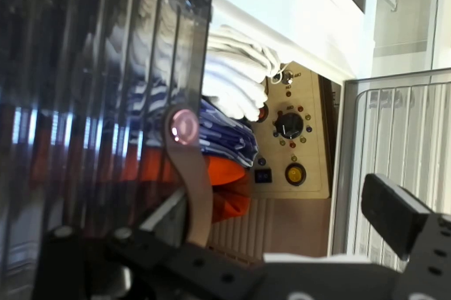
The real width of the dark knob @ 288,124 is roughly 3 cm.
